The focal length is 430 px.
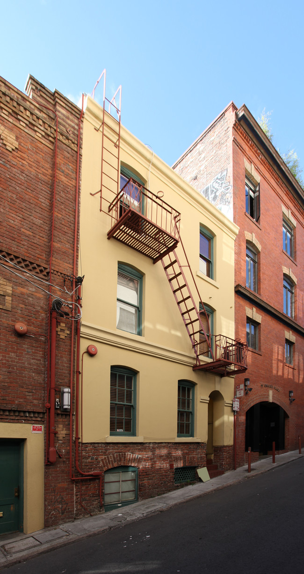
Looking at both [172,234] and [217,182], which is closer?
[172,234]

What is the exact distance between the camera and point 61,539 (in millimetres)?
8062

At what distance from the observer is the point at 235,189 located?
1875 centimetres

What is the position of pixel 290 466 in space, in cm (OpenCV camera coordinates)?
(494, 638, 1538)

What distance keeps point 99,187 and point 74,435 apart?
6415mm

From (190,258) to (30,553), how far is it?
982 centimetres

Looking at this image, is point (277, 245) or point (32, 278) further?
point (277, 245)

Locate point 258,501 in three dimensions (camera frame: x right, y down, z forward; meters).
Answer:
(2.53, 5.06, 10.21)

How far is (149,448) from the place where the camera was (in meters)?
11.8

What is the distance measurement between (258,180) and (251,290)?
19.5ft

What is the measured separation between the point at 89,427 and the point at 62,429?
85cm

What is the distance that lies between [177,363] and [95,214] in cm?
516

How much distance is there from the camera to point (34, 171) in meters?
10.3

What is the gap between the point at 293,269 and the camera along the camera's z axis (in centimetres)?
2333

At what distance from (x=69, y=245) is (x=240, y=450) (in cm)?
1029

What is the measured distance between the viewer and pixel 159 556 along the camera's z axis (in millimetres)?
7074

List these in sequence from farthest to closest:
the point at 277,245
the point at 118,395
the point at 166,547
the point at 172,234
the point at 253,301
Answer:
the point at 277,245
the point at 253,301
the point at 172,234
the point at 118,395
the point at 166,547

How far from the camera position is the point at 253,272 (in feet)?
63.9

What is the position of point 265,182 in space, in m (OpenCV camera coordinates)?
(5.65, -5.19, 21.45)

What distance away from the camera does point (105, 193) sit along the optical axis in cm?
1197

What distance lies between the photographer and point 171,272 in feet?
45.4

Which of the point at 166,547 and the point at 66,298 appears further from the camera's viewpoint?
the point at 66,298

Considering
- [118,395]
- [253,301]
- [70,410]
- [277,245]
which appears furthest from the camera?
[277,245]
